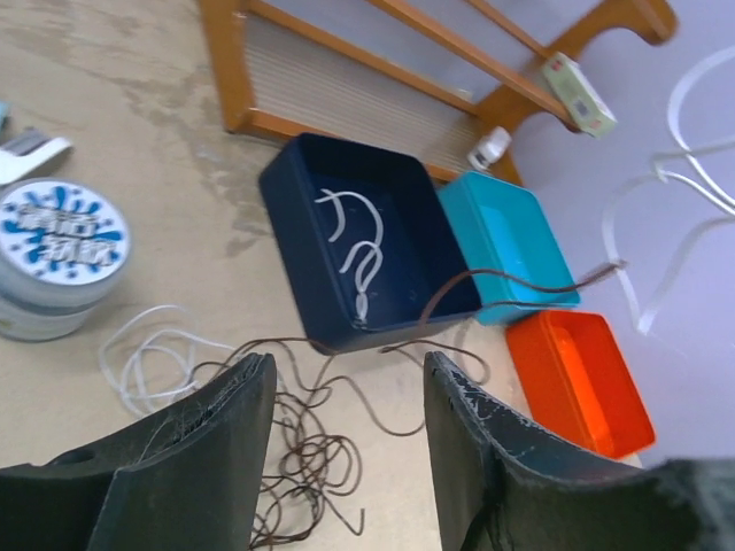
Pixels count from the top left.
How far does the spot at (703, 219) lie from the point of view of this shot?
691 mm

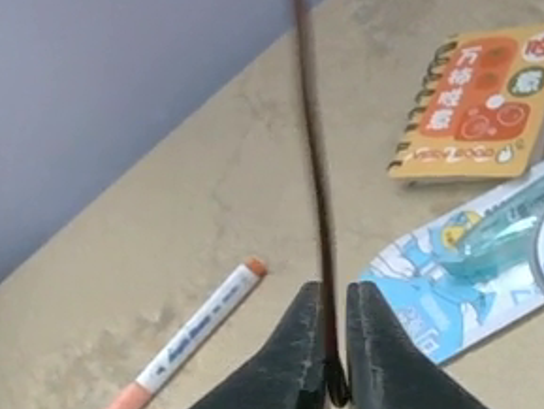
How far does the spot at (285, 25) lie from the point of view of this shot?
685 mm

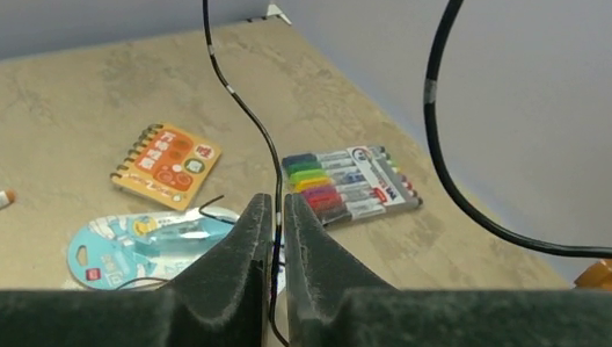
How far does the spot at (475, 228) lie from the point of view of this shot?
597 mm

